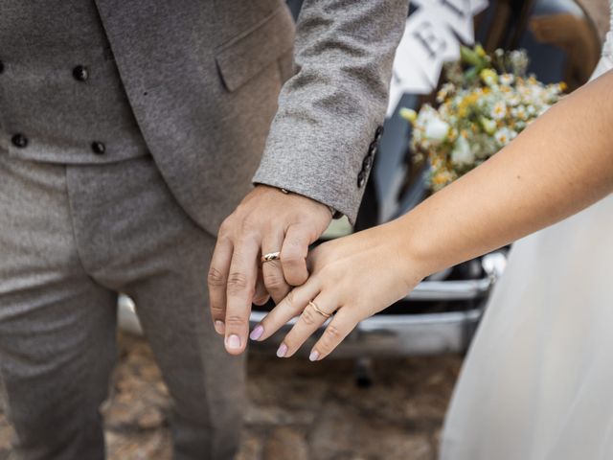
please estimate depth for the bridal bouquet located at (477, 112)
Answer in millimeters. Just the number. 1453
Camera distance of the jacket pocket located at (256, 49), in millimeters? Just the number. 1195
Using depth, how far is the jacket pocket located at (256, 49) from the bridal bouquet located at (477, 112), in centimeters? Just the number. 42.3
